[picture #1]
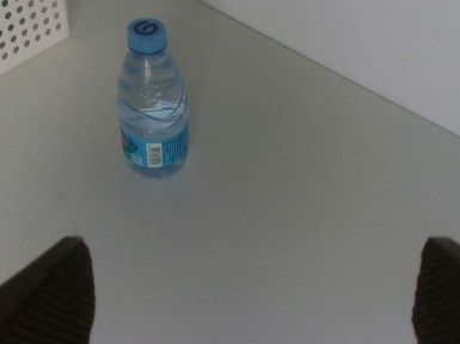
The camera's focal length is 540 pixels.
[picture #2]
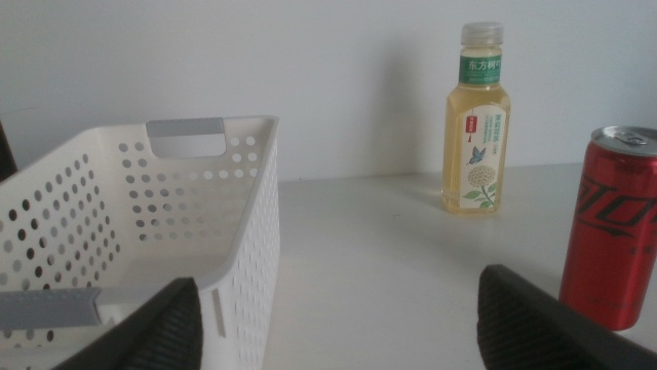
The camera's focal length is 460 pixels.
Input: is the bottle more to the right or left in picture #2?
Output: Right
